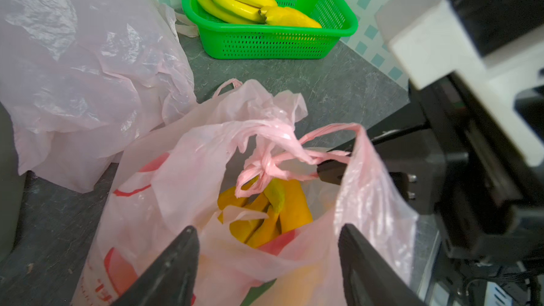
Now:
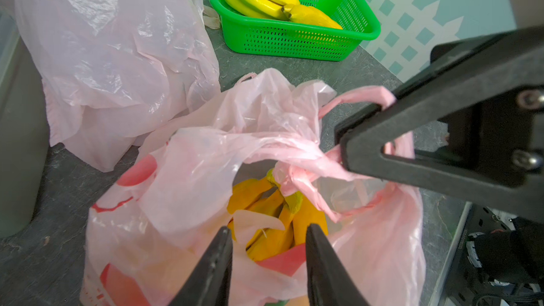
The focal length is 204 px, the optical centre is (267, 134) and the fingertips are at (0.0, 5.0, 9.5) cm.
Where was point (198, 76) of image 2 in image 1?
[171, 89]
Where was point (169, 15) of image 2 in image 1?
[133, 32]
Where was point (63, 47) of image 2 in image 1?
[20, 76]
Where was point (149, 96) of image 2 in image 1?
[119, 114]
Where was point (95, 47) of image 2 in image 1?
[55, 72]
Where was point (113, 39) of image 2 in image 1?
[77, 61]
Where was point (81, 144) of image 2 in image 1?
[55, 169]
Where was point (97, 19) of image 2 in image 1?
[58, 43]
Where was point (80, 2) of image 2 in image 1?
[37, 28]
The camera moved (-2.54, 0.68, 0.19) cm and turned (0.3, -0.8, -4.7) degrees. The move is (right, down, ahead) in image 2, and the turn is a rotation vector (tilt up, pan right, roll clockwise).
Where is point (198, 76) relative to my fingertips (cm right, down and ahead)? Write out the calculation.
Match in image 1: (171, 89)
Lens distortion: small
Without the rotation = (171, 89) rotated by (-0.3, 0.8, 4.7) degrees = (178, 83)
Parallax in x = 178 - 198 = -20 px
Pixels from centre = 178 - 267 = -89 px
Depth = (focal length × move right - pixels from centre × move ahead) / parallax = (204 × (-2.54) - (-89) × 0.19) / (-20) = (-518.16 - (-16.91)) / (-20) = -501.25 / (-20) = 25.1 cm
Right of the camera ≈ -8.5 cm
Down from the camera ≈ -6.6 cm
Offset = (right, down, depth) - fingertips = (-8.5, -6.6, 25.1) - (0.0, 5.0, 9.5) = (-8.5, -11.6, 15.6) cm
Is that point where the fingertips would close? no
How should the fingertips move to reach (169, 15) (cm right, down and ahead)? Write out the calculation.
Match in image 1: (133, 32)
Lens distortion: small
Without the rotation = (133, 32) rotated by (-0.3, 0.8, 4.7) degrees = (146, 24)
Parallax in x = 146 - 169 = -23 px
Pixels from centre = 146 - 267 = -121 px
Depth = (focal length × move right - pixels from centre × move ahead) / parallax = (204 × (-2.54) - (-121) × 0.19) / (-23) = (-518.16 - (-22.99)) / (-23) = -495.17 / (-23) = 21.5 cm
Right of the camera ≈ -10.3 cm
Down from the camera ≈ -11.8 cm
Offset = (right, down, depth) - fingertips = (-10.3, -11.8, 21.5) - (0.0, 5.0, 9.5) = (-10.3, -16.8, 12.0) cm
Is that point where the fingertips would close? no
